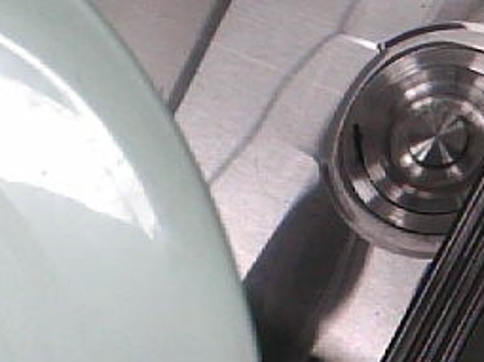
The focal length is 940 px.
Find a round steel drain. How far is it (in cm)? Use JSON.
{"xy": [426, 110], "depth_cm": 53.5}
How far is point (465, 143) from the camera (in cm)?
52.2
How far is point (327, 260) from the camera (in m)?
0.536
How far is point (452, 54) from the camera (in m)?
0.537
